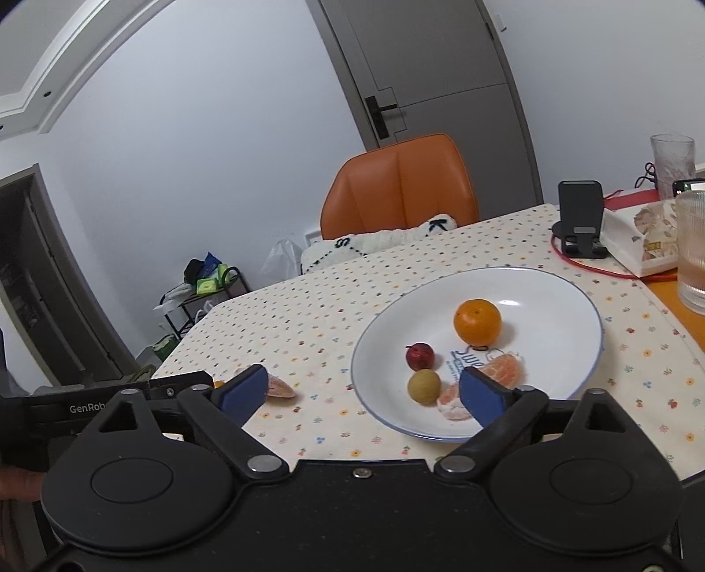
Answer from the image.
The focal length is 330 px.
The distance from the camera to the spot at (213, 220) exceeds that to the white plate near (551, 299) by 1622 mm.
In the real scene, the yellow-green fruit near (424, 386) and the white plate near (551, 299) are separated by 141 mm, point to point.
The distance from the camera to the yellow-green fruit near (424, 386) comes out to 237 mm.
The estimated distance from the tissue box near (639, 242) to the phone stand near (580, 220) is 116 mm.
The distance of the spot at (619, 155) from the red fruit near (420, 357) is about 1065 mm.
Along the camera's viewing axis, the phone stand near (580, 220) is 349 mm out.
distance from the spot at (178, 84) to the spot at (213, 220) is roughly 929 mm
